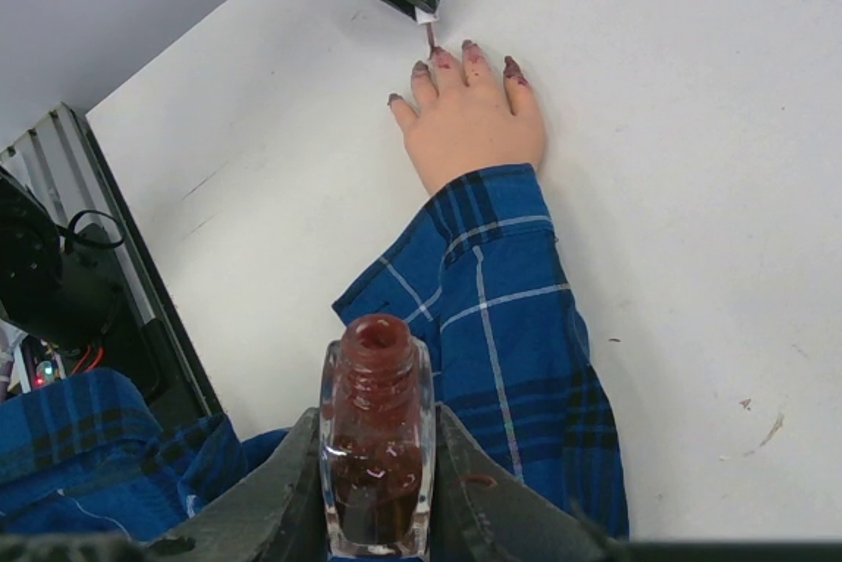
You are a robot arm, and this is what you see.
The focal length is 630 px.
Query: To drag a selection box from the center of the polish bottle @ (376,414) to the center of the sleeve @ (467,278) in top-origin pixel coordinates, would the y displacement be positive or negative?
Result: negative
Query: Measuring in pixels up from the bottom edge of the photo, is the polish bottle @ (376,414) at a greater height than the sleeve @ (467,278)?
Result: no
